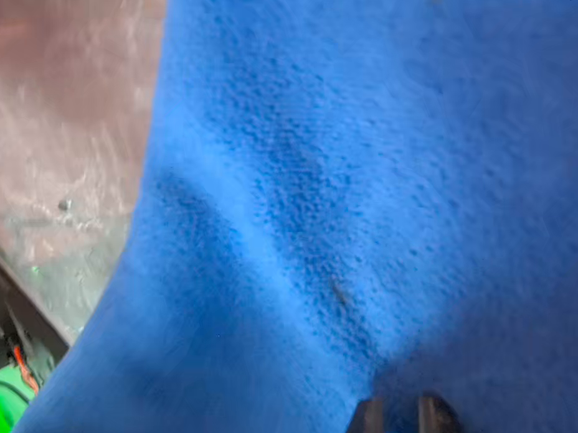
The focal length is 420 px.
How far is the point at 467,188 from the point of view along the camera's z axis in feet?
0.221

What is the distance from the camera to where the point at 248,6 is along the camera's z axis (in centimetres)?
8.8

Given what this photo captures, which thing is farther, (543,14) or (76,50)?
(76,50)

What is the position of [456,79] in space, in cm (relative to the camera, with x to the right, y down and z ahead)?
(2.7, -2.1, 6.2)

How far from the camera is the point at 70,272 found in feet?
0.890

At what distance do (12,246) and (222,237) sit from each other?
28.1 centimetres

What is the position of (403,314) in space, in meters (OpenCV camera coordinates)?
(0.024, 0.019, 0.085)

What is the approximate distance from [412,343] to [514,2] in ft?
0.207

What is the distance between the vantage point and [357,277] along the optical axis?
0.299ft

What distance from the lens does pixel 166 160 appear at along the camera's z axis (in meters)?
0.128

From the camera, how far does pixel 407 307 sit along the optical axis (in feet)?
0.276

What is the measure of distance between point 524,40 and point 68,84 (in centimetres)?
17.7

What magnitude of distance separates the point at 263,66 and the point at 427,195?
0.142 ft

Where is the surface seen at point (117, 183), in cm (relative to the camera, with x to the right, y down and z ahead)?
(-6.3, -1.3, 18.3)

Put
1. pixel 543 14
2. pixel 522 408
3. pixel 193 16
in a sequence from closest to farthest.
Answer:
pixel 543 14, pixel 522 408, pixel 193 16

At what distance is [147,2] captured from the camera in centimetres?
12.6

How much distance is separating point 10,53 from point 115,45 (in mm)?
101

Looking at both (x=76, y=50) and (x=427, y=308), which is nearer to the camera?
(x=427, y=308)

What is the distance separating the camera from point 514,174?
6.1cm

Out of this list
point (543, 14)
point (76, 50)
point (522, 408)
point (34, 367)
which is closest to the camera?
point (543, 14)

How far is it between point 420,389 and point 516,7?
7.2 cm

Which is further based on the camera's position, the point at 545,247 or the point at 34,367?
the point at 34,367

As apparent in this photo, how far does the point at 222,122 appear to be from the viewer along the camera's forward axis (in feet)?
0.345
